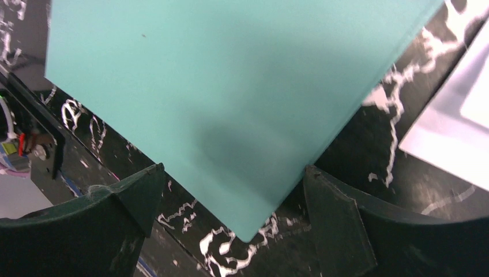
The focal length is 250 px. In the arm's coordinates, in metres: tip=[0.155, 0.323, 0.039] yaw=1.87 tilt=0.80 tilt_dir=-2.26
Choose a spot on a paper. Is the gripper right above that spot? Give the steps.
Paper: at (229, 83)
Spot straight below the gripper: (249, 160)
Gap right in the image ≈ -0.014 m
Gap up in the image ≈ 0.050 m
Image right, in the arm's axes = (cos(yaw), sin(yaw)) = (cos(1.87), sin(1.87)) = (-0.295, 0.956)
Image up, in the arm's axes = (-sin(yaw), cos(yaw)) = (-0.956, -0.295)
Move = gap right * image right + gap up * image up = -0.014 * (-0.295, 0.956) + 0.050 * (-0.956, -0.295) = (-0.044, -0.028) m
Goal = tip + move = (0.155, 0.323) + (-0.044, -0.028) = (0.111, 0.295) m
Length of the move = sqrt((-0.044)^2 + (-0.028)^2) = 0.052 m
Lined up (within 0.02 m)? 0.052 >= 0.02, so no
